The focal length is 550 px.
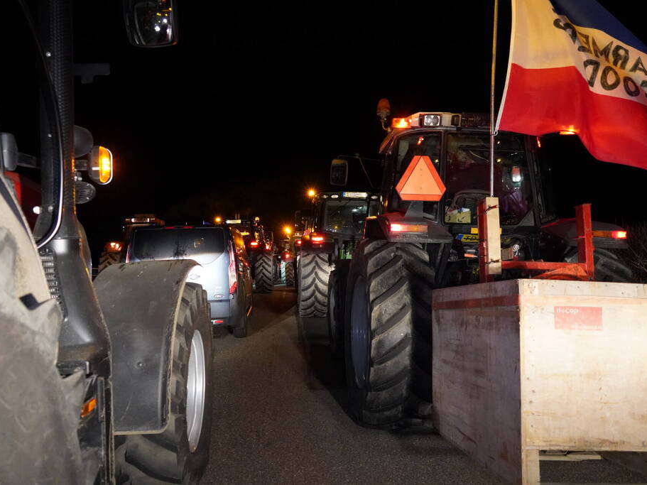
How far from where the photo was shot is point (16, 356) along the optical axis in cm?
129

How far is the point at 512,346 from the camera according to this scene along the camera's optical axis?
2.68 metres

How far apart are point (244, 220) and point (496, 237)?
19029 millimetres

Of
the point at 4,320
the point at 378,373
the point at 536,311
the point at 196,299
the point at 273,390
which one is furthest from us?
the point at 273,390

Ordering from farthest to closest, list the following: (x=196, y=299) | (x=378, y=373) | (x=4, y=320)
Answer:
(x=378, y=373), (x=196, y=299), (x=4, y=320)

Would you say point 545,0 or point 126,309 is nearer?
point 126,309

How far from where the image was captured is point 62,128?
7.34 feet

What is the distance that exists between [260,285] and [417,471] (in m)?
15.1

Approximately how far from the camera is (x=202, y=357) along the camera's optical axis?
3662 mm

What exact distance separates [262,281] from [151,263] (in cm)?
1536

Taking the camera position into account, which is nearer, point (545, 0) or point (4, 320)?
point (4, 320)

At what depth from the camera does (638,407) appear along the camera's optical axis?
272cm

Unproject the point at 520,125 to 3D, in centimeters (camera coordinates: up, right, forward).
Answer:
(83, 140, 391)

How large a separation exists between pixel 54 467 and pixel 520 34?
3771 millimetres

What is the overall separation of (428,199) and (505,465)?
2.58 meters

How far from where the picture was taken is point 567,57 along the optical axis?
3937 mm

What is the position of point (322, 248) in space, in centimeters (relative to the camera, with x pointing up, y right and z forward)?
(-12, -2, 1118)

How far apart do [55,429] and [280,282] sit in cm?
2378

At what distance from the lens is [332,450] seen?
4.15 meters

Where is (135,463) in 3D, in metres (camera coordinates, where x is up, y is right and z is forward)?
(-1.08, -0.92, 2.65)

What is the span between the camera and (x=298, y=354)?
7811 millimetres

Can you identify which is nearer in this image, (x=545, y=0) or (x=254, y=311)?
(x=545, y=0)

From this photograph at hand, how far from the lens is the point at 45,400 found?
1.40 metres
